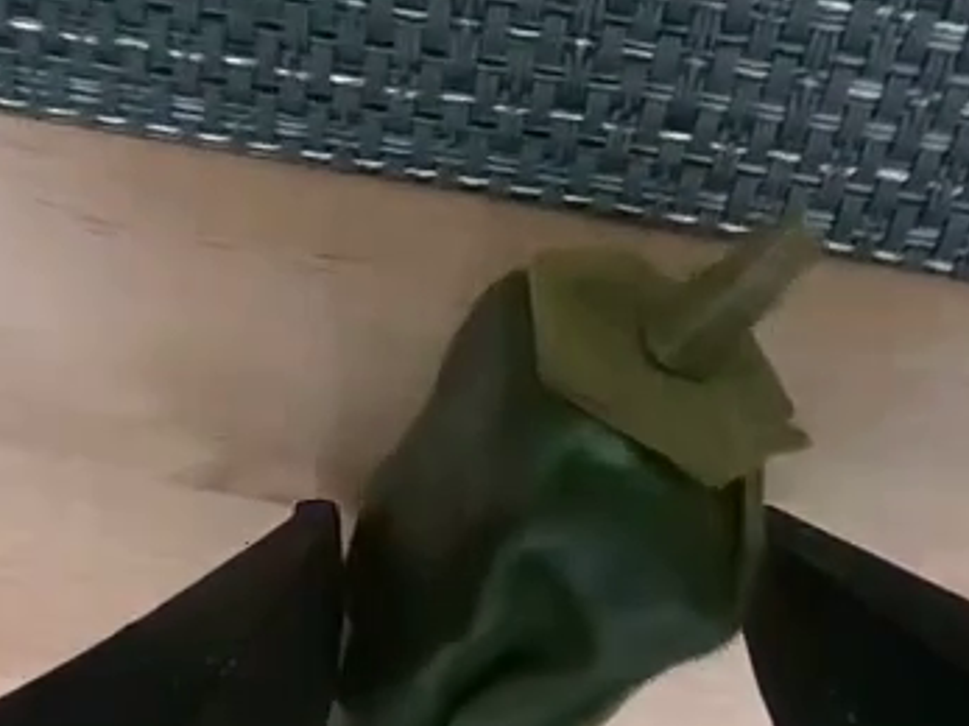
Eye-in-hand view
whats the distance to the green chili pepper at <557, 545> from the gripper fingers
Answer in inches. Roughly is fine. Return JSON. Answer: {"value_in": 1}
